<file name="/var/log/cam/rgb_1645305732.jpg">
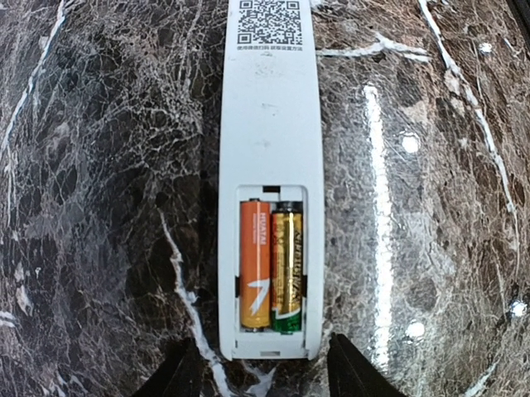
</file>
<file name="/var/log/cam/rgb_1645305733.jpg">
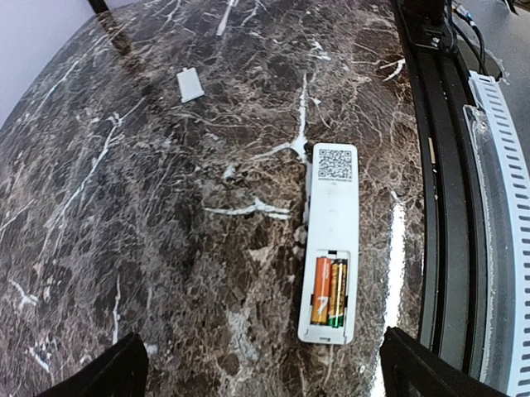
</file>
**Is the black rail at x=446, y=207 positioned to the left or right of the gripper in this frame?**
right

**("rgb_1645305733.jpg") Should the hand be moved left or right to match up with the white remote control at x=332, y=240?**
right

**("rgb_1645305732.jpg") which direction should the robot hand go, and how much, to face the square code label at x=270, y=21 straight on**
0.002 m right / 0.112 m up

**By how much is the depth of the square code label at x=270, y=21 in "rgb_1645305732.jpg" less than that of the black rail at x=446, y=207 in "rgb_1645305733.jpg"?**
0.100 m

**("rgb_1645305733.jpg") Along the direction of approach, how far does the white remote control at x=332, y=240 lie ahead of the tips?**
about 0.096 m

